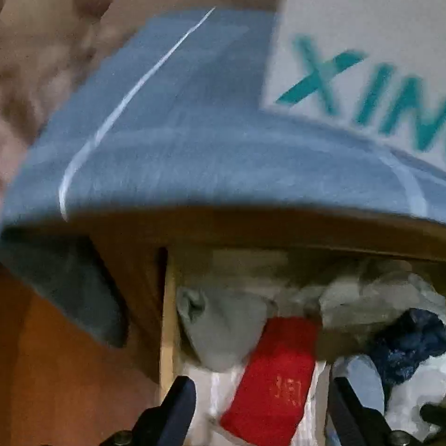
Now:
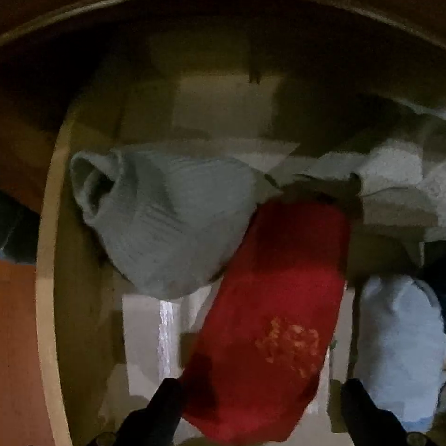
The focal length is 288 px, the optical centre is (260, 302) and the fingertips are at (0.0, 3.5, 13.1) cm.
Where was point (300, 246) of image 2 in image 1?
[290, 340]
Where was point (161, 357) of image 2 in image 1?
[212, 404]
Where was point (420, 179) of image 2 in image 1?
[358, 297]
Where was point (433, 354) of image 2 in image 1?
[372, 394]
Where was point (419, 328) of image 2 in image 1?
[363, 381]
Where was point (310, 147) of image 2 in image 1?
[296, 282]
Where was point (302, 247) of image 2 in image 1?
[291, 340]
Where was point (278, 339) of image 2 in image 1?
[280, 385]
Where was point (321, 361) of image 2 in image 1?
[303, 399]
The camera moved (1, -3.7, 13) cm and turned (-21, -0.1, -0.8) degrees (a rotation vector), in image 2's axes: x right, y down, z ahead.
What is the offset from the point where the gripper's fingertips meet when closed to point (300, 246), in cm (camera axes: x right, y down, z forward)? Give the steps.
In image 1: (290, 340)
Lens distortion: small
Without the rotation = (290, 340) rotated by (21, 0.1, 0.8) degrees = (291, 233)
Disparity in y = 233 − 246 = -13 px
Pixels from centre = 233 − 302 = -69 px
Depth = (focal length × move down − pixels from centre × move ahead) ÷ disparity = (288 × (-3.7) − (-69) × 13) ÷ (-13) = (-1065.6 − (-897)) ÷ (-13) = -168.6 ÷ (-13) = 13.0 cm
Right of the camera = (x − centre x) × depth ÷ focal length = (300 − 260) × 13.0 ÷ 288 = 1.8 cm
Down from the camera = (y − centre y) × depth ÷ focal length = (246 − 302) × 13.0 ÷ 288 = -2.5 cm
From the fingertips = (right, down, depth) − fingertips = (1.8, -2.5, 13.0) − (0.0, 3.5, 13.1) = (1.8, -6.0, -0.1) cm
Between the fingers? no
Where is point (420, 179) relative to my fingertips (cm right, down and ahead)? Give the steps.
In image 1: (358, 297)
Lens distortion: too large to triangulate
Depth by eye ≈ 14.0 cm
Right of the camera ≈ 9.4 cm
Down from the camera ≈ -7.3 cm
From the fingertips = (right, down, depth) − fingertips = (9.4, -7.3, 14.0) − (0.0, 3.5, 13.1) = (9.4, -10.8, 0.9) cm
Between the fingers? no
